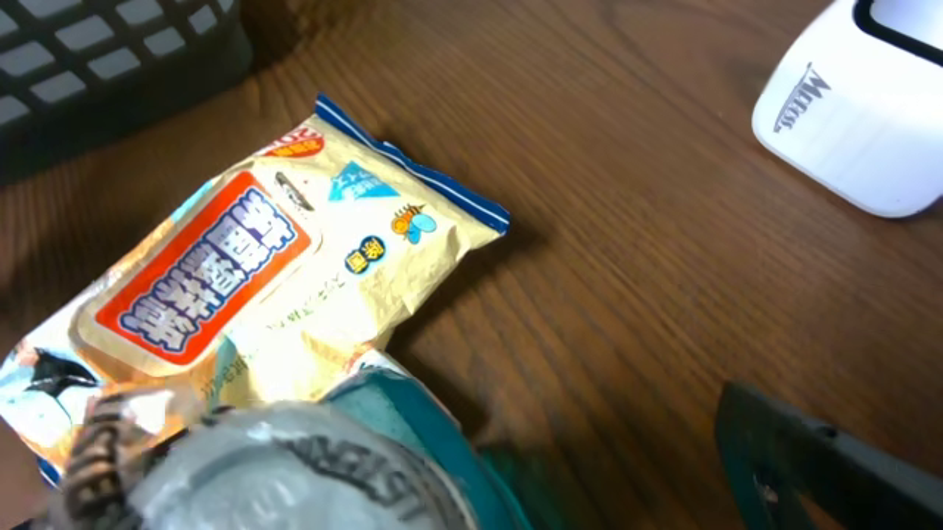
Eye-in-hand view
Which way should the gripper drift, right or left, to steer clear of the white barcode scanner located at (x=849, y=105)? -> left
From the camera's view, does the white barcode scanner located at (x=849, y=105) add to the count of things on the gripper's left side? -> no
